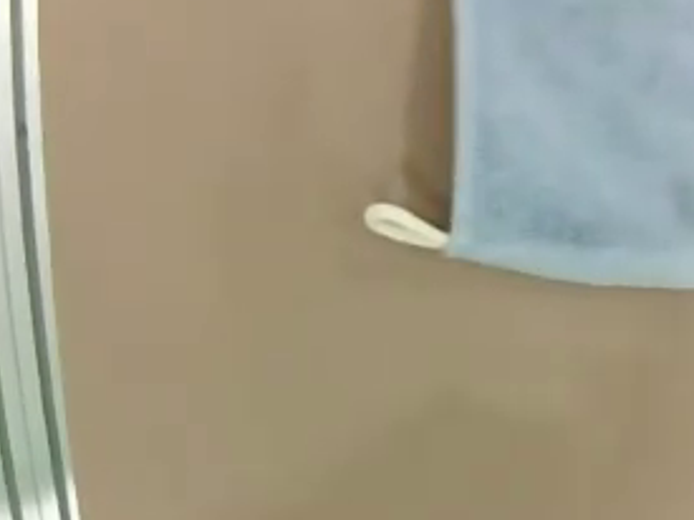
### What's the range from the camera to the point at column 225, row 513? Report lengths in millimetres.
355 millimetres, roughly.

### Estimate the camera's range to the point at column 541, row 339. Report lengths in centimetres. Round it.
35 centimetres.

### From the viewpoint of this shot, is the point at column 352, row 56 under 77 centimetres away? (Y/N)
Y.

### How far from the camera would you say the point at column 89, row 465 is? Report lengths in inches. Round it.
It's 14 inches away.

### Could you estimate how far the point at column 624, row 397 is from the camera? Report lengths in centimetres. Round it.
35 centimetres from the camera.

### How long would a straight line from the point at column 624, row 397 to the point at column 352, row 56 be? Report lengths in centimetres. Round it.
Roughly 17 centimetres in a straight line.

